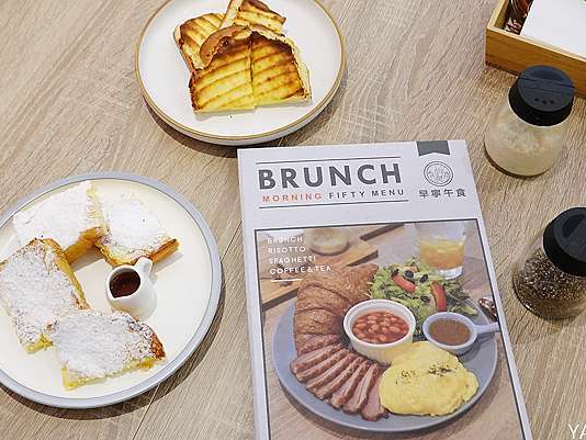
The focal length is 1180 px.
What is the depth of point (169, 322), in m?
0.94
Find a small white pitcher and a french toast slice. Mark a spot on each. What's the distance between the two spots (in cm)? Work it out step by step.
Small white pitcher: pixel (137, 296), depth: about 92.4 cm
French toast slice: pixel (102, 346), depth: about 90.6 cm
Difference in the image plane: about 4.4 cm
Depth difference = 92.4 - 90.6 = 1.8 cm
Total distance = sqrt(difference in the image plane^2 + depth difference^2) = sqrt(4.4^2 + 1.8^2) = 4.8 cm
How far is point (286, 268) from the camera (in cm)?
95.0
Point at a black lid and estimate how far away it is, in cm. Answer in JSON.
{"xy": [581, 241], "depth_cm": 87.7}
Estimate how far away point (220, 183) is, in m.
1.02
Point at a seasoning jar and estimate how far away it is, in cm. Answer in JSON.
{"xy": [565, 263], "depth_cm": 88.0}
